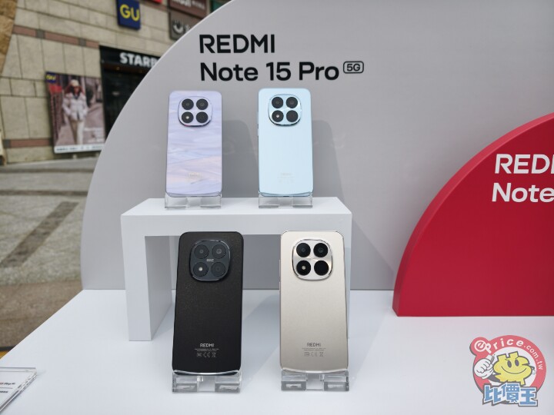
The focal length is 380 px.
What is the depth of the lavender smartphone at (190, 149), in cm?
56.1
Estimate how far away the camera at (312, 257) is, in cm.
45.8
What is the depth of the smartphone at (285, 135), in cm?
55.9
